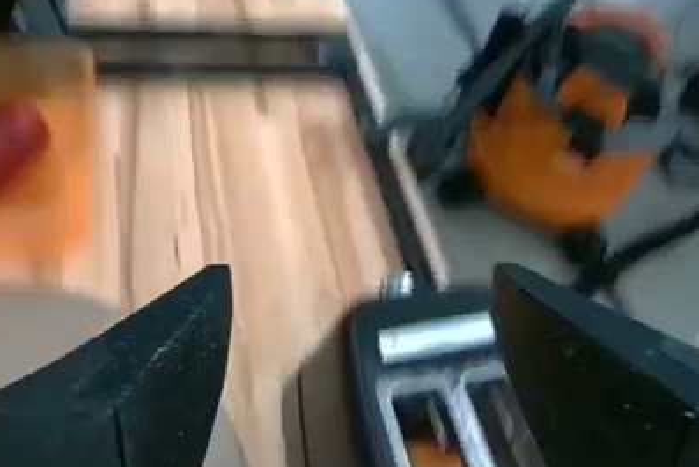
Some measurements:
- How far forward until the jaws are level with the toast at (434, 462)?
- 121 millimeters.
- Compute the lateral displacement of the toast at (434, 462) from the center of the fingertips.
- Right: 47 millimeters.
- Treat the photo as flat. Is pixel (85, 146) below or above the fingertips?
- Above.
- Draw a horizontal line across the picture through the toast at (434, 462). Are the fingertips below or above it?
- Above.
